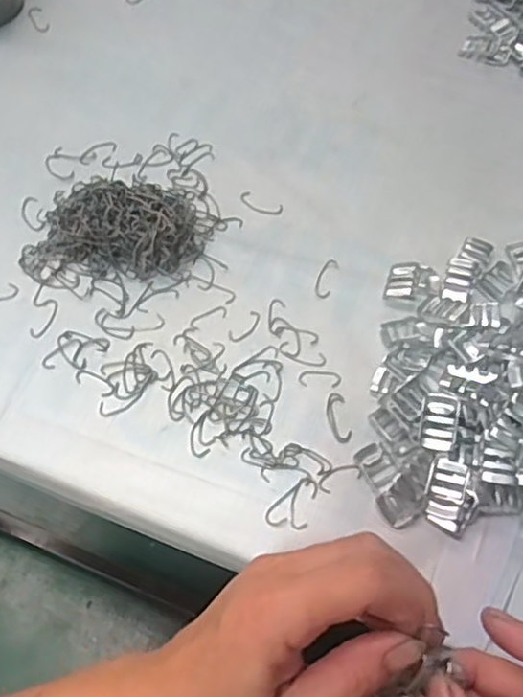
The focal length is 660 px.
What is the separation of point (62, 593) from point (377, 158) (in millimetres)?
965

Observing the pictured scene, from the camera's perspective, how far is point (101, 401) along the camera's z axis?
491 mm

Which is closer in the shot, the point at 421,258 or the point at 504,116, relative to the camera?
the point at 421,258

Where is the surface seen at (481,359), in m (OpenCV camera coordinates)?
(0.160, 0.008, 0.484)

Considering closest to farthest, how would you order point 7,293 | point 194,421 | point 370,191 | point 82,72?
point 194,421, point 7,293, point 370,191, point 82,72

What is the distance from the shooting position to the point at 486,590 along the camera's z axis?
426 mm

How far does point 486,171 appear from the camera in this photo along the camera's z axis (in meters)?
0.618

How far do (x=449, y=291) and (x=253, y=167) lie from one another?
0.708 ft

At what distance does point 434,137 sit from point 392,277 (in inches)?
7.42

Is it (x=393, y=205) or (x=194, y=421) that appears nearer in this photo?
(x=194, y=421)

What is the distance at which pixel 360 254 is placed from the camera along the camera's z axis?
1.837 feet

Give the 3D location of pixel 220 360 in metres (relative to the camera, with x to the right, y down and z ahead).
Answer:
(-0.032, 0.009, 0.510)

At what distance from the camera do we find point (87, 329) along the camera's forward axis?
52.3 cm

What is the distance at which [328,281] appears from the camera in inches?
21.48

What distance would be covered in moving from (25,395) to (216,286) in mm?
175

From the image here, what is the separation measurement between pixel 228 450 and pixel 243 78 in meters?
0.402

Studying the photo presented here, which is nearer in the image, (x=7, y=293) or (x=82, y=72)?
(x=7, y=293)

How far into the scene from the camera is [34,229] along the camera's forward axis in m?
0.570

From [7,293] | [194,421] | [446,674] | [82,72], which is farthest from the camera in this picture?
[82,72]

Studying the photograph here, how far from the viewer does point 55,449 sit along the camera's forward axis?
0.476m

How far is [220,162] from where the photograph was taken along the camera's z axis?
0.614 m

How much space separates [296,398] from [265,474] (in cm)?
6.4

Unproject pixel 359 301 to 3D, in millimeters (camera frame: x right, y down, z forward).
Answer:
(80, -39, 537)
